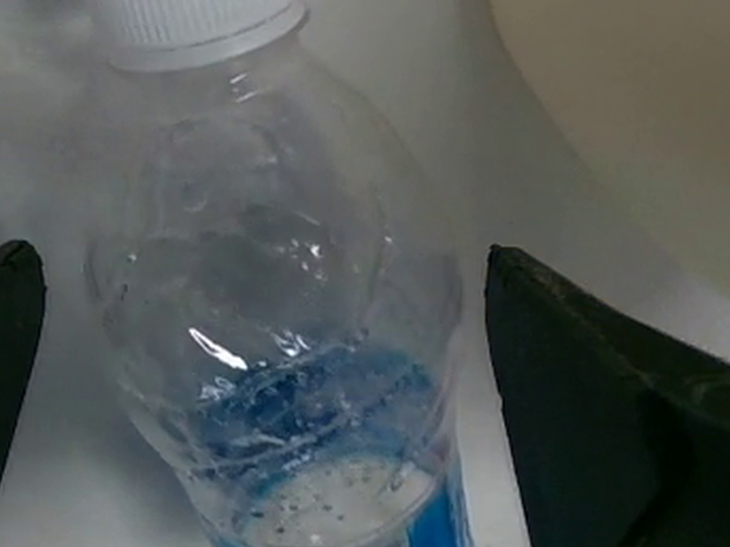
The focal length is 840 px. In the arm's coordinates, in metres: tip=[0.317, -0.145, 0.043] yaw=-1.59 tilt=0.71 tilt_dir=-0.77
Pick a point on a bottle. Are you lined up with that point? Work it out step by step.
Bottle: pixel (337, 469)
Going straight down, the gripper lands at: (224, 231)
Error right in the image ≈ 0.006 m
Error up in the image ≈ -0.035 m
Image right, in the arm's axes = (cos(yaw), sin(yaw)) = (cos(-1.59), sin(-1.59)) = (-0.019, -1.000)
Image up, in the arm's axes = (-sin(yaw), cos(yaw)) = (1.000, -0.019)
Move = error right × image right + error up × image up = 0.006 × (-0.019, -1.000) + (-0.035) × (1.000, -0.019) = (-0.035, -0.005) m
Goal = tip + move = (0.317, -0.145) + (-0.035, -0.005) = (0.282, -0.150) m
Distance to move = √((-0.035)² + (-0.005)²) = 0.035 m
Lined up (within 0.02 m)? 0.035 ≥ 0.02, so no
